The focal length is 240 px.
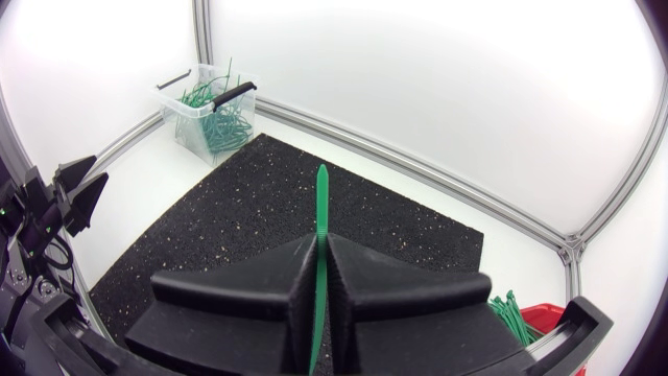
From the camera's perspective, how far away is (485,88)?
37.8cm

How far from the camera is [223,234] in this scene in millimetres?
393

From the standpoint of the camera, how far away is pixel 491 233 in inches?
17.73

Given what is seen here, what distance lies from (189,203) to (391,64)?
519 millimetres

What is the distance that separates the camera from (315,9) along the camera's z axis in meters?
0.45

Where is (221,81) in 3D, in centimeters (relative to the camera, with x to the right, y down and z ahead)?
(-26.0, -23.9, 53.0)

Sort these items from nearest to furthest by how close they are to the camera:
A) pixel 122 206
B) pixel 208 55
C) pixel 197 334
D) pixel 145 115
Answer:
pixel 197 334 → pixel 122 206 → pixel 145 115 → pixel 208 55

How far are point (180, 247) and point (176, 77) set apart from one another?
460 mm

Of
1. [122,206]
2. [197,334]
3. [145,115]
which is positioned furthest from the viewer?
[145,115]

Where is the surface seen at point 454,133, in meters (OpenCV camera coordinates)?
(0.296, -0.098, 0.476)

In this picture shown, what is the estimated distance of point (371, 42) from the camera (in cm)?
45.0

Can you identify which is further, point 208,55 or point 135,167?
point 208,55

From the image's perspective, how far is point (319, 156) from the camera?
0.58 m

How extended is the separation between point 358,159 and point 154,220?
1.622 ft

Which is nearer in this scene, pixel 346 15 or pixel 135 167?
pixel 346 15

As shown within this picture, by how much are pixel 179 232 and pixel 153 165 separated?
25.3 cm

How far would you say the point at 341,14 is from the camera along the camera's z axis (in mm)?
434

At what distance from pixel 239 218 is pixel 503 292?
0.56 meters

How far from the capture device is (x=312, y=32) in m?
0.50

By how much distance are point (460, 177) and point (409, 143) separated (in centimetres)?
15.7

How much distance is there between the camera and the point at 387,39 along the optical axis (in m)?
0.43

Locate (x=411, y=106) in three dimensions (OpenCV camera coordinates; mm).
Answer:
(198, -159, 496)

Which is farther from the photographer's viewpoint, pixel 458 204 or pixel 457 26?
pixel 458 204
